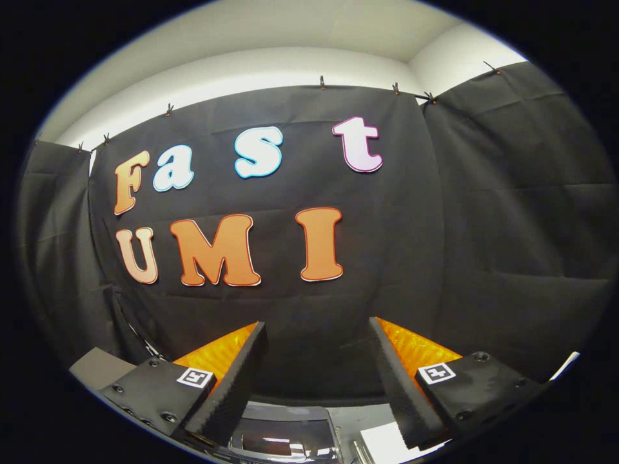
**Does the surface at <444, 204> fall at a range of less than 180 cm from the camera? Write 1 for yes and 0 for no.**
1

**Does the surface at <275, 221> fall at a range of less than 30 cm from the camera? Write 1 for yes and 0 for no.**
0

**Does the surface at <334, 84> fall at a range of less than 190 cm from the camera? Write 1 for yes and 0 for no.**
1

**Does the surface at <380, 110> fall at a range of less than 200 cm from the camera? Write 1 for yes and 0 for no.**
1

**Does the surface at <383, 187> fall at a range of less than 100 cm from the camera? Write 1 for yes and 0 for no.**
1

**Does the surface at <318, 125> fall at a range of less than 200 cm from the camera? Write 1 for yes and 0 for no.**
1

